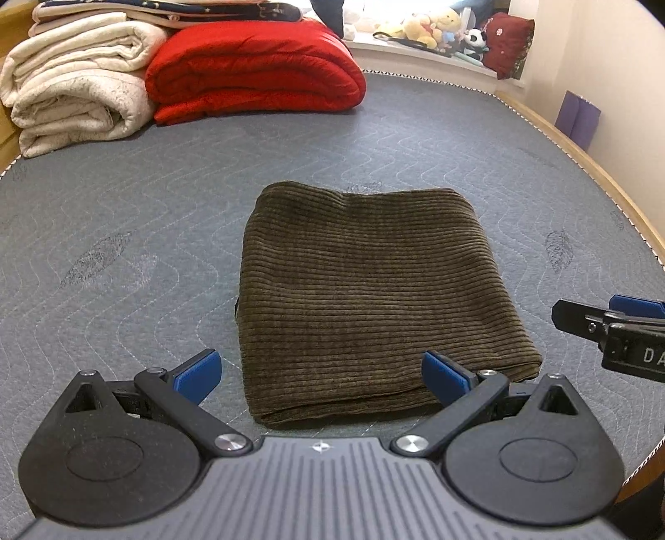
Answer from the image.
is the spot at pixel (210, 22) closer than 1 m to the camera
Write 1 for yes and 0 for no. 1
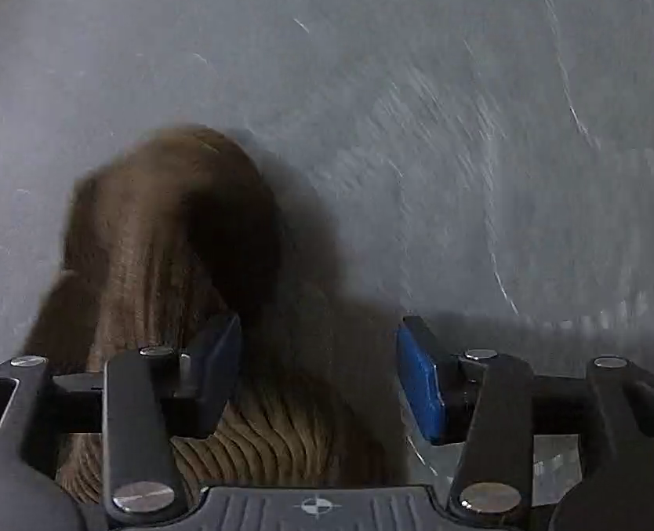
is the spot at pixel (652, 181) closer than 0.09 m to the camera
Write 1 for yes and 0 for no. 0
